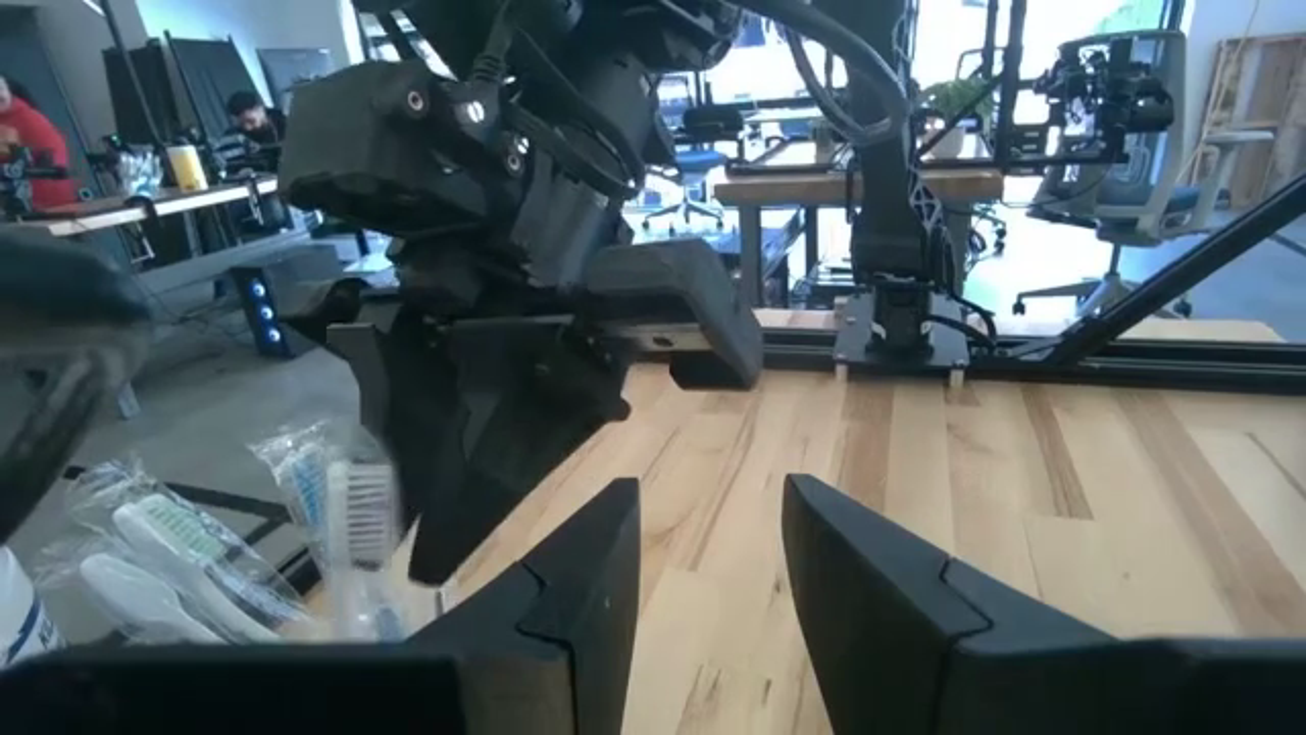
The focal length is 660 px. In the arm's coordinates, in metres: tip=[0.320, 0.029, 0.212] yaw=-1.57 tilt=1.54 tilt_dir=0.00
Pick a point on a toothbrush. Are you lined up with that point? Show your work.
Toothbrush: at (170, 537)
Going straight down, the gripper lands: below the picture
Offset right in the picture ≈ -0.169 m
Offset up in the picture ≈ 0.080 m
Picture right, in the arm's axes = (cos(yaw), sin(yaw)) = (cos(-1.57), sin(-1.57)) = (0.001, -1.000)
Picture up, in the arm's axes = (-sin(yaw), cos(yaw)) = (1.000, 0.001)
Move = offset right · picture right + offset up · picture up = -0.169 · (0.001, -1.000) + 0.080 · (1.000, 0.001) = (0.080, 0.169) m
New position = tip + move = (0.320, 0.029) + (0.080, 0.169) = (0.400, 0.198) m
Distance to move = √(0.080² + 0.169²) = 0.187 m
Lined up (within 0.02 m)? 0.187 ≥ 0.02, so no
